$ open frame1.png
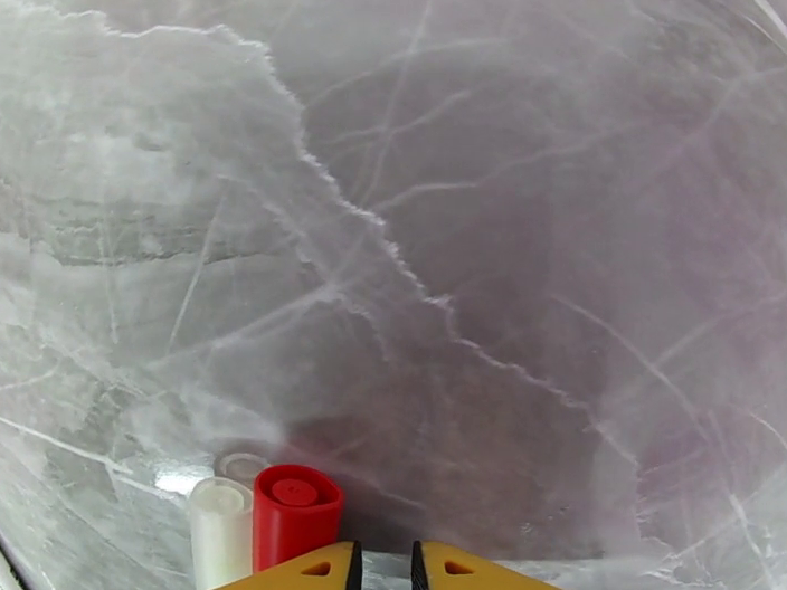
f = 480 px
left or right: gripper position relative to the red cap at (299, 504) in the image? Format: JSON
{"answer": "right"}

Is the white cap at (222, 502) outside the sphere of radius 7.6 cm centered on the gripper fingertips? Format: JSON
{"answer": false}

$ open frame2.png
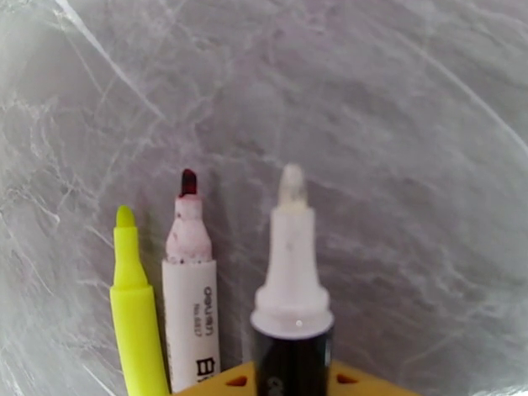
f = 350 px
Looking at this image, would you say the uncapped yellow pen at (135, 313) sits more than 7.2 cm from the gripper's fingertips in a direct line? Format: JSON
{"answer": false}

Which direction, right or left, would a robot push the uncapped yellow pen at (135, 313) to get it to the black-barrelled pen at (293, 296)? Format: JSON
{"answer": "right"}

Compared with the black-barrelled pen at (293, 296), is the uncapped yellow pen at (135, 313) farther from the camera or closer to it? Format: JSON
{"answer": "farther"}

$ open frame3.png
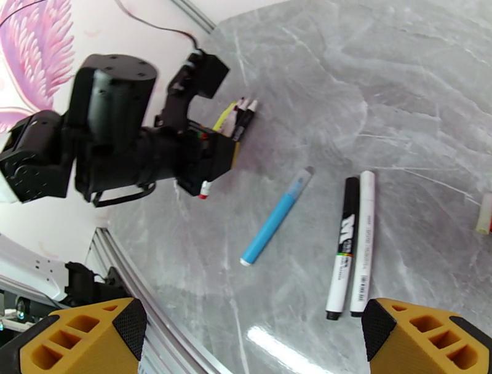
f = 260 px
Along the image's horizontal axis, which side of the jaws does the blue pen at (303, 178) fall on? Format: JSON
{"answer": "right"}

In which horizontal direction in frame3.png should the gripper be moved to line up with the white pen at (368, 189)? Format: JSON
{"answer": "right"}

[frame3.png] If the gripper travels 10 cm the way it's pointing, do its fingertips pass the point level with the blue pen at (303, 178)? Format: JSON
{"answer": false}

